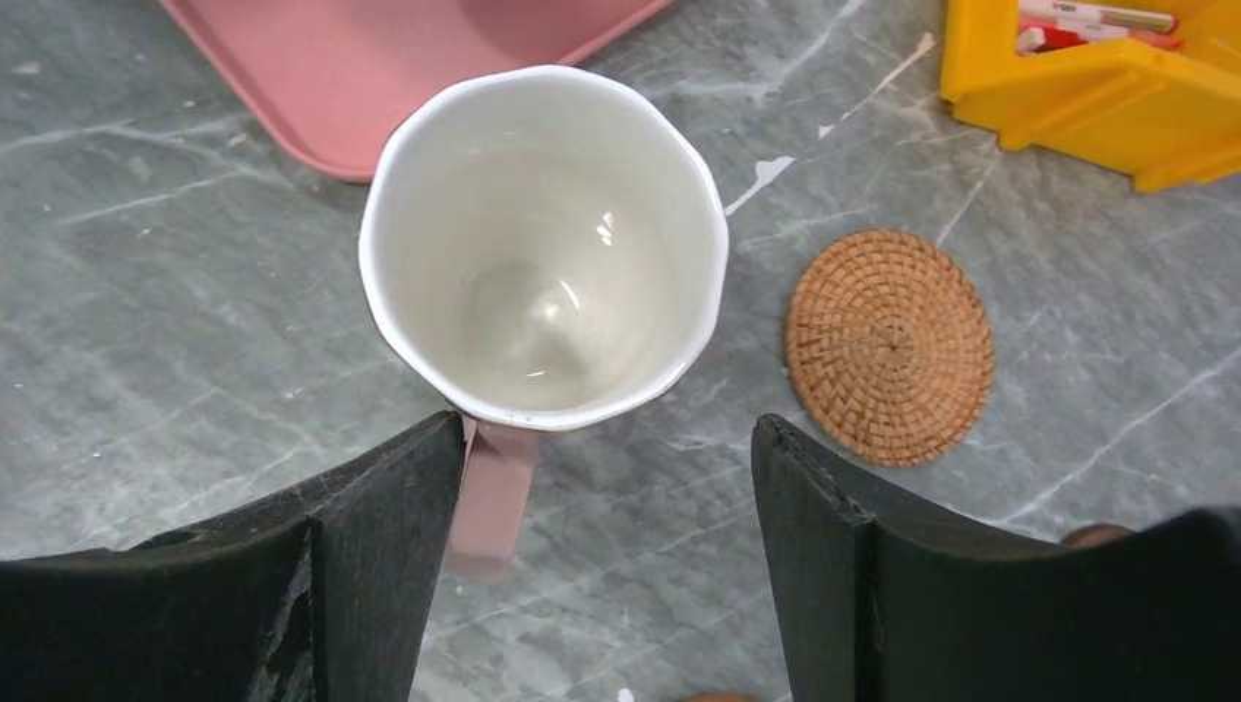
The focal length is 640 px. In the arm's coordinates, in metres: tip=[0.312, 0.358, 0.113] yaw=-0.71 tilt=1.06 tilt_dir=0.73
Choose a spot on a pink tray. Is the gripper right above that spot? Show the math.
Pink tray: at (334, 65)
Going straight down, the gripper lands at: (558, 441)
Error right in the picture ≈ -0.091 m
Error up in the picture ≈ 0.141 m
Picture right, in the arm's axes = (cos(yaw), sin(yaw)) = (cos(-0.71), sin(-0.71)) = (0.758, -0.652)
Picture up, in the arm's axes = (-sin(yaw), cos(yaw)) = (0.652, 0.758)
Move = error right * picture right + error up * picture up = -0.091 * (0.758, -0.652) + 0.141 * (0.652, 0.758) = (0.023, 0.166) m
Target = tip + move = (0.312, 0.358) + (0.023, 0.166) = (0.335, 0.524) m
Length of the move = sqrt(0.023^2 + 0.166^2) = 0.168 m
Lined up (within 0.02 m)? 0.168 >= 0.02, so no
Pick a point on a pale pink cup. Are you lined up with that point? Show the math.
Pale pink cup: at (549, 186)
Going straight down, the gripper lands at: (558, 441)
Error right in the picture ≈ -0.013 m
Error up in the picture ≈ 0.069 m
Picture right, in the arm's axes = (cos(yaw), sin(yaw)) = (cos(-0.71), sin(-0.71)) = (0.758, -0.652)
Picture up, in the arm's axes = (-sin(yaw), cos(yaw)) = (0.652, 0.758)
Move = error right * picture right + error up * picture up = -0.013 * (0.758, -0.652) + 0.069 * (0.652, 0.758) = (0.035, 0.061) m
Target = tip + move = (0.312, 0.358) + (0.035, 0.061) = (0.347, 0.419) m
Length of the move = sqrt(0.035^2 + 0.061^2) = 0.070 m
Lined up (within 0.02 m)? 0.070 >= 0.02, so no
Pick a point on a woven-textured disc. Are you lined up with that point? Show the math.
Woven-textured disc: at (890, 357)
Going straight down, the gripper lands at: (558, 441)
Error right in the picture ≈ 0.147 m
Error up in the picture ≈ 0.038 m
Picture right, in the arm's axes = (cos(yaw), sin(yaw)) = (cos(-0.71), sin(-0.71)) = (0.758, -0.652)
Picture up, in the arm's axes = (-sin(yaw), cos(yaw)) = (0.652, 0.758)
Move = error right * picture right + error up * picture up = 0.147 * (0.758, -0.652) + 0.038 * (0.652, 0.758) = (0.136, -0.067) m
Target = tip + move = (0.312, 0.358) + (0.136, -0.067) = (0.448, 0.291) m
Length of the move = sqrt(0.136^2 + (-0.067)^2) = 0.152 m
Lined up (within 0.02 m)? 0.152 >= 0.02, so no
